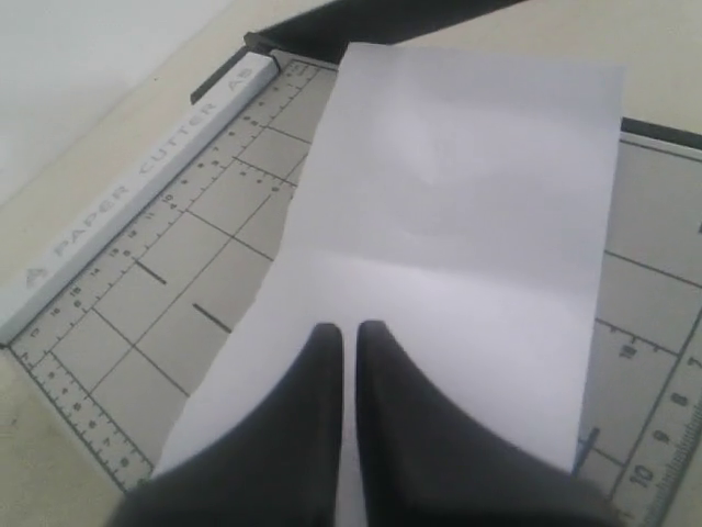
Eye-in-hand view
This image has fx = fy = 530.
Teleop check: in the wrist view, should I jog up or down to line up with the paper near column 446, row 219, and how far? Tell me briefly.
Roughly 16 mm up.
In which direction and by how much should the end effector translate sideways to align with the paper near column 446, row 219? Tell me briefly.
34 mm to the right, more or less.
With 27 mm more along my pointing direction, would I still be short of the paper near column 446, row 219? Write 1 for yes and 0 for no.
1
